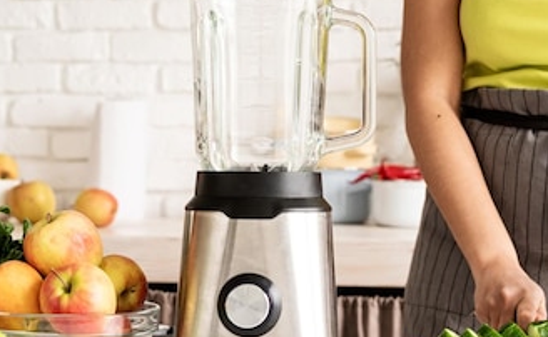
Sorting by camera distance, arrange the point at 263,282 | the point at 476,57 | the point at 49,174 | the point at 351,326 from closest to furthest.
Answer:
the point at 263,282 → the point at 476,57 → the point at 351,326 → the point at 49,174

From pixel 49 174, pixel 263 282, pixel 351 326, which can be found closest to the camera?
pixel 263 282

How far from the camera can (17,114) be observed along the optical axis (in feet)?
11.2

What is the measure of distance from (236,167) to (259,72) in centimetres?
9

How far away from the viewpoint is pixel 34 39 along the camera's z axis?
3411mm

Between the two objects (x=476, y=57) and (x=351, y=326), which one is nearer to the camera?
(x=476, y=57)

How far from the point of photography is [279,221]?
113 centimetres

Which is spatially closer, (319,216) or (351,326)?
(319,216)

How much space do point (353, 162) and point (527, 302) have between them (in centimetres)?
172

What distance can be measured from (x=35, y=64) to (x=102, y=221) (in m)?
0.65

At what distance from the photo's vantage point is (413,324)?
70.9 inches

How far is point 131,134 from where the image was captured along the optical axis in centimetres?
318

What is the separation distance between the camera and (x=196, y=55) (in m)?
1.27

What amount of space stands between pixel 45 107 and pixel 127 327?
2.30 m

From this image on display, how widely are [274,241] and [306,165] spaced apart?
0.14m

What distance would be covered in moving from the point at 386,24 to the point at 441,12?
64.9 inches

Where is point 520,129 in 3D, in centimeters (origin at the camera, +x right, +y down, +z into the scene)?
(32, -5, 169)

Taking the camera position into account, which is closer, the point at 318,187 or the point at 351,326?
the point at 318,187

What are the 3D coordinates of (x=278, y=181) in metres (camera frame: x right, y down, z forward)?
(0.00, 0.01, 1.14)

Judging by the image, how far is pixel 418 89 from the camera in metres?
1.67

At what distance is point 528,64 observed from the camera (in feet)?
5.50

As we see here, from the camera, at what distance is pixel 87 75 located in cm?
340

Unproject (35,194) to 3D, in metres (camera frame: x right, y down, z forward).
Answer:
(-0.52, 0.06, 2.91)
